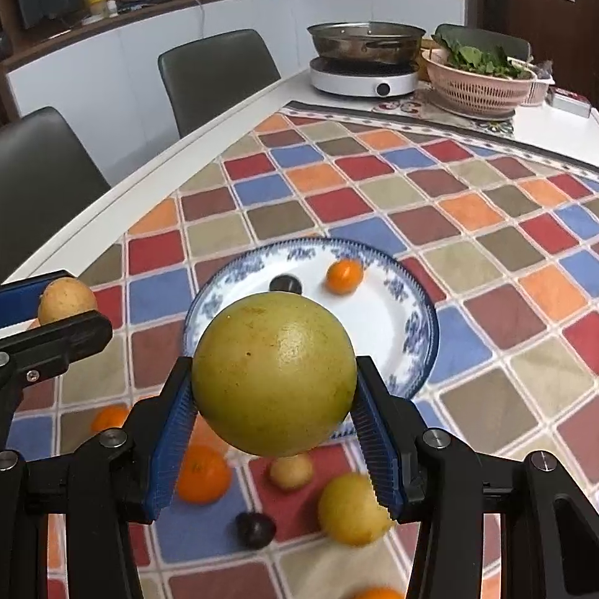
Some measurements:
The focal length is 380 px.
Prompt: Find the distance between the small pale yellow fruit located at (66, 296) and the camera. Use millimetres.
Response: 136 millimetres

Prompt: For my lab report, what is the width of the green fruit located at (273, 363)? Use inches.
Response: 1.7 inches

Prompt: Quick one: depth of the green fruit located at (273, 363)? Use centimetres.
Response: 8.9 centimetres

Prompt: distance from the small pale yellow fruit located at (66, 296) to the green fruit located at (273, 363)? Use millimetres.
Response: 95 millimetres

